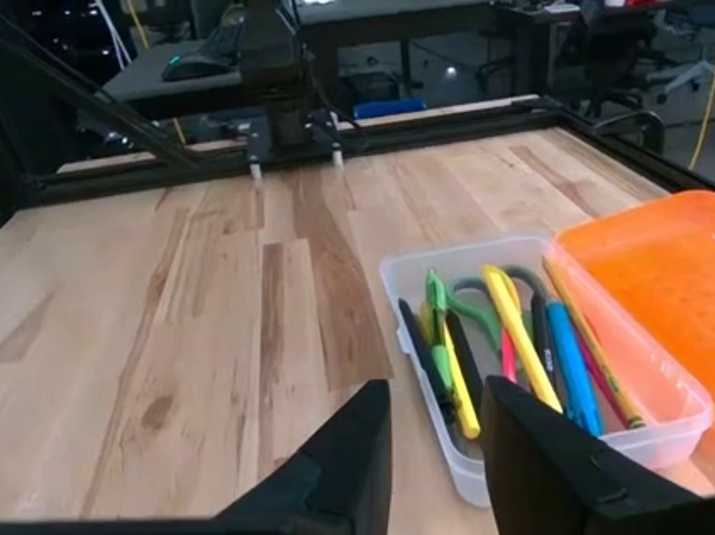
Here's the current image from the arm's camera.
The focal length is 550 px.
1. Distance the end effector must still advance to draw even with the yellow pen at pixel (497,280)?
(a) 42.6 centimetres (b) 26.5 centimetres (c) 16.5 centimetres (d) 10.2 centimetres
b
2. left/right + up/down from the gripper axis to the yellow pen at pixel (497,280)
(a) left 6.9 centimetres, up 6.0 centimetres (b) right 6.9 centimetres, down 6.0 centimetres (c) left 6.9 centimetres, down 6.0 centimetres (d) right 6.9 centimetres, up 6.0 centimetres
b
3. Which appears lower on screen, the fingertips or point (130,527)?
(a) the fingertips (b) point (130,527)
b
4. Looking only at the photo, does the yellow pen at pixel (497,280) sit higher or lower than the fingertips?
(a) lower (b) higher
b
